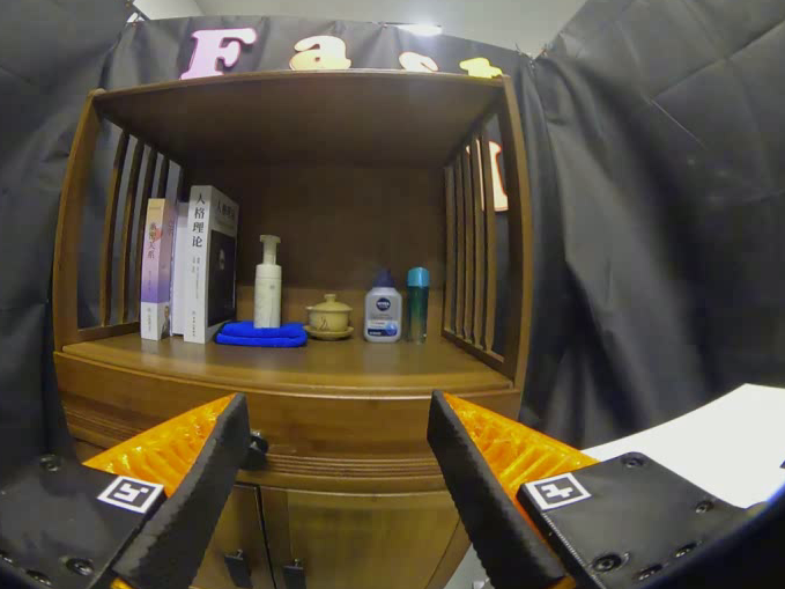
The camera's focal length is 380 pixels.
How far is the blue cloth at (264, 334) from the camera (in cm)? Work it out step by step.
Real span ~ 13.7 cm
Endpoints: (216, 333), (305, 335)
Apparent span = sqrt((305 - 216)**2 + (335 - 333)**2) = 89 px
Distance = focal length * real span / apparent span = 380 * 13.7 / 89 = 58.5 cm
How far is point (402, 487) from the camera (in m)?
0.334
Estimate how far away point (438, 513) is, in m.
0.333
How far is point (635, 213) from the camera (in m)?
0.864
